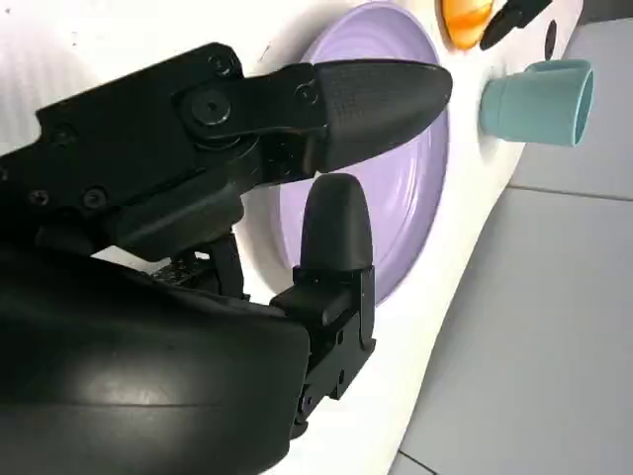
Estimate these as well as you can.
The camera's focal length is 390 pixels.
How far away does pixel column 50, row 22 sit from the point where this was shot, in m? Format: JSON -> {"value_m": 0.123}
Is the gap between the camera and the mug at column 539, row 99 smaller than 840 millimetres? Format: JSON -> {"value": true}
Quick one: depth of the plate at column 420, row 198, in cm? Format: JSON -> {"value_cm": 30.5}
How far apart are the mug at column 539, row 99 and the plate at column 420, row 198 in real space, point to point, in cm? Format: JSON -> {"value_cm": 16.9}
